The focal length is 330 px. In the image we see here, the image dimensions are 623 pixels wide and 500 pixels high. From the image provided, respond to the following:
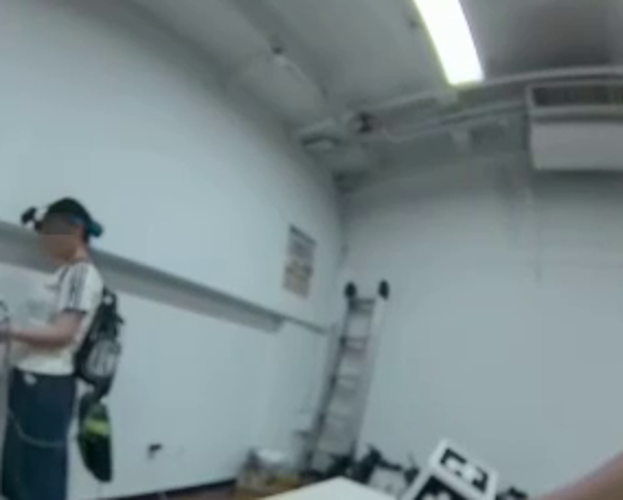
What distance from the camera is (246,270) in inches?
93.89

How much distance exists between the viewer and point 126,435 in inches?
57.28

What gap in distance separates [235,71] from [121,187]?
52.26 inches

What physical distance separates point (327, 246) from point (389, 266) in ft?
1.994

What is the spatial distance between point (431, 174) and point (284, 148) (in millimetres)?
1440

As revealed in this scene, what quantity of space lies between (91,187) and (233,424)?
6.244ft

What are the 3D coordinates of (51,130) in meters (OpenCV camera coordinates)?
(-1.168, -0.679, 1.324)

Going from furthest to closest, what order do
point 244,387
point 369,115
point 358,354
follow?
point 358,354
point 369,115
point 244,387

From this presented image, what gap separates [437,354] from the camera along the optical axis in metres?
2.791

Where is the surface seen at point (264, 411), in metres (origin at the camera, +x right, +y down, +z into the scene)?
(-0.338, 1.313, 2.504)

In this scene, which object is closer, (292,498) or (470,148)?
(292,498)

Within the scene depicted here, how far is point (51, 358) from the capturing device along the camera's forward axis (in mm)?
871

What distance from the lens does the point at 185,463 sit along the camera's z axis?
1768mm

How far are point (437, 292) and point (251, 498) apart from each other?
228.1 cm

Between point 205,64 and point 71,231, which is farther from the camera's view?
point 205,64

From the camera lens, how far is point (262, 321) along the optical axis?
2.610m

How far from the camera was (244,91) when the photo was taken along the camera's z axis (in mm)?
2620

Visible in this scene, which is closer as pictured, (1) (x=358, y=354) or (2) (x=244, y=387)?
(2) (x=244, y=387)

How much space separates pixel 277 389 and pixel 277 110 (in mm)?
2375

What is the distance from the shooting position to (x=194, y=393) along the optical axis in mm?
1937

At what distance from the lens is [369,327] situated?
3122 mm

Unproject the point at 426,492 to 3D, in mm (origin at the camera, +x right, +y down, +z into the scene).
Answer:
(118, 202, 251)

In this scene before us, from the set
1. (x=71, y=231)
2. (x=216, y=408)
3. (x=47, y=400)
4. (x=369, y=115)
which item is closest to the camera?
(x=47, y=400)
